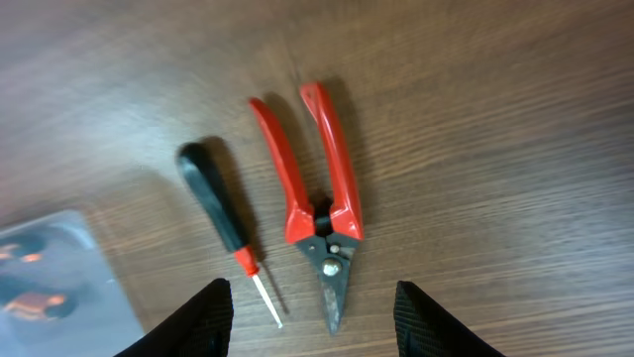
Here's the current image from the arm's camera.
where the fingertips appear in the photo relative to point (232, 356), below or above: Above
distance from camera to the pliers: 0.21 m
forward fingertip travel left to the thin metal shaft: 0.11 m
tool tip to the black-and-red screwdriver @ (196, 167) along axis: 0.11 m
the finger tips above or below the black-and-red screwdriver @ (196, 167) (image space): Below
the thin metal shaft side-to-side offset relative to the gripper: Left: 0.04 m
